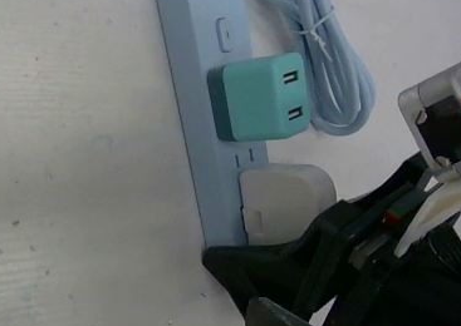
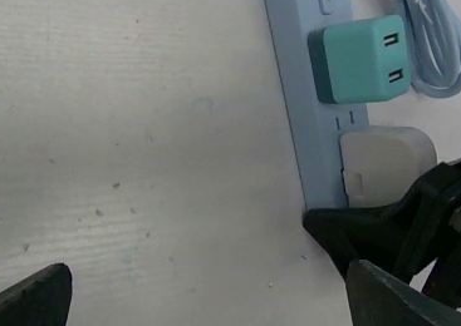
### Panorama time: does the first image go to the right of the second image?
yes

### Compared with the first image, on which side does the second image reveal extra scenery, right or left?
left

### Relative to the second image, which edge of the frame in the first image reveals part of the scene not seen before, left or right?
right

